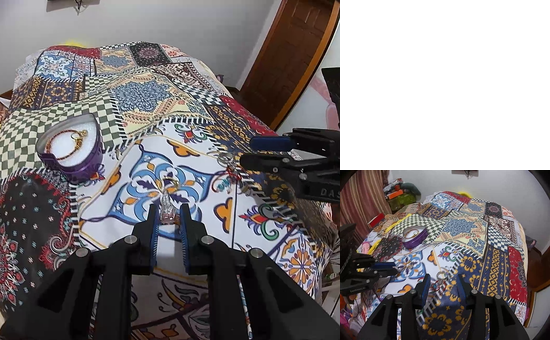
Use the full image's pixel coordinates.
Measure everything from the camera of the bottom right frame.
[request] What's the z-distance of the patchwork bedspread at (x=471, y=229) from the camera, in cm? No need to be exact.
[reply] 26 cm
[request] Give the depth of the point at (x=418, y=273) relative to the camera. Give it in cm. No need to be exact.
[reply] 16 cm
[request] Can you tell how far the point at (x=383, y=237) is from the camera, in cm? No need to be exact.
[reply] 37 cm
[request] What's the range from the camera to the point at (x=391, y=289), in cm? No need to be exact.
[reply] 13 cm
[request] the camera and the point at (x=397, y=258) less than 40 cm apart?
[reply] Yes
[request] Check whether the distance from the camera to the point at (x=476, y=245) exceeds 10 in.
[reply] No
